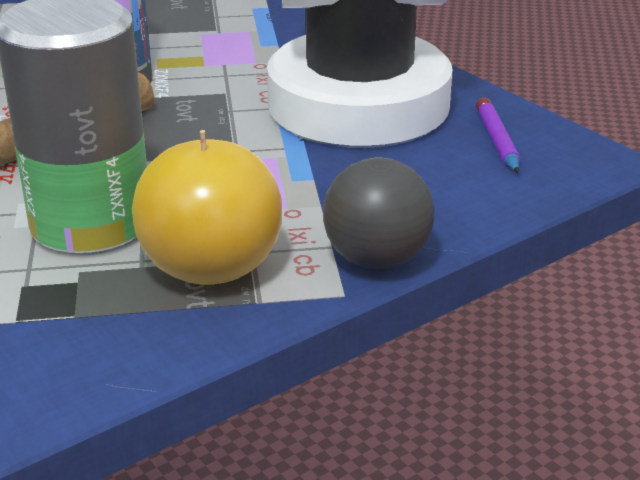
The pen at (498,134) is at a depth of 67 centimetres.
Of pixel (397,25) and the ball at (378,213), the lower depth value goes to the ball at (378,213).
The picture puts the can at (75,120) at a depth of 52 centimetres.
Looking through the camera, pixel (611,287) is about 160 centimetres away.
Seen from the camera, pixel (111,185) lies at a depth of 55 centimetres.
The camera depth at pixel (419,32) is 246 centimetres.
